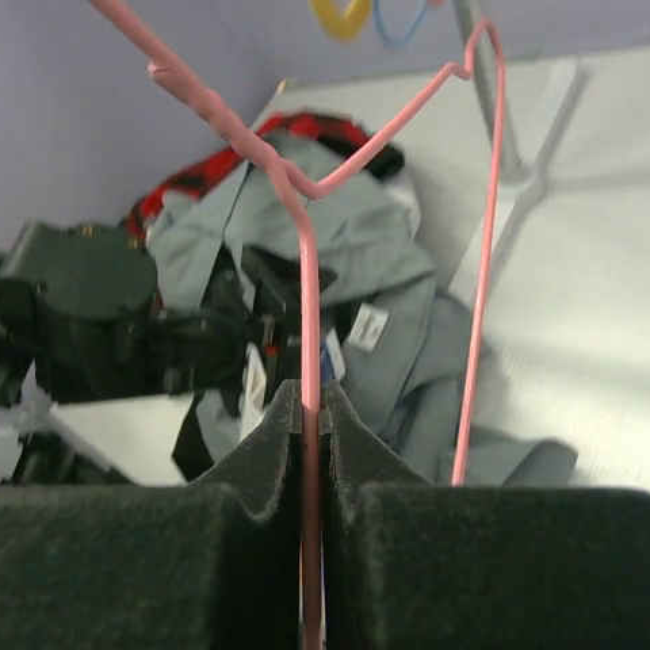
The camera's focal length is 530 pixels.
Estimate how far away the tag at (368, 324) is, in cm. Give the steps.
Real size ~ 3.7 cm
Edges: (359, 348), (376, 307)
Apparent size = sqrt((376 - 359)**2 + (348 - 307)**2) = 44 px
Distance from the camera = focal length * real size / apparent size = 530 * 3.7 / 44 = 44.6 cm
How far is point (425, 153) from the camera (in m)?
0.697
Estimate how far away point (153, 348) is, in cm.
31.6
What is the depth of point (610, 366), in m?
0.438
